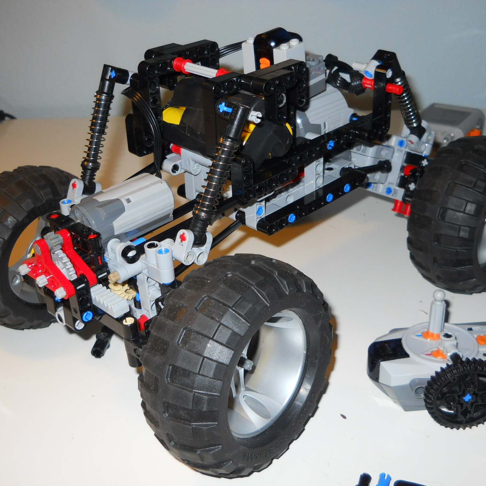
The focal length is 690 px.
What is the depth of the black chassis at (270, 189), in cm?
38.3
